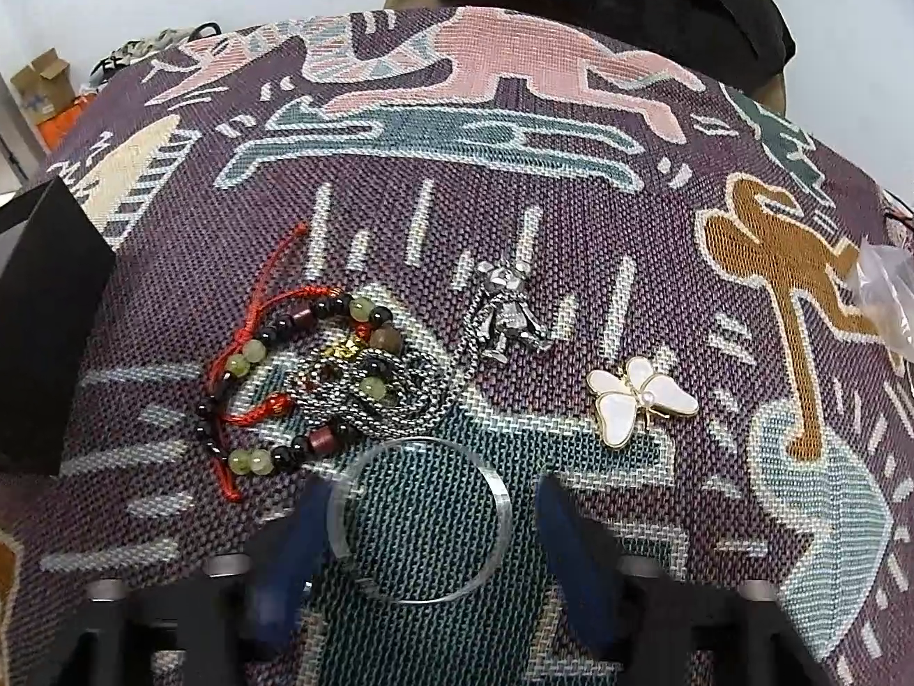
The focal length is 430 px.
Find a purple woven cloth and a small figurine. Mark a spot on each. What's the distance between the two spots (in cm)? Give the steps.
Purple woven cloth: pixel (684, 228), depth ≈ 17.4 cm
Small figurine: pixel (502, 319), depth ≈ 14.5 cm
Difference in the image plane ≈ 11.2 cm
Depth difference = 17.4 - 14.5 = 2.9 cm
Straight-line distance = √(difference in the image plane² + depth difference²) = √(11.2² + 2.9²) = 11.6 cm
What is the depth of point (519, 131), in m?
0.206
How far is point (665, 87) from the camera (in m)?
0.235
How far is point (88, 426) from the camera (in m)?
0.133
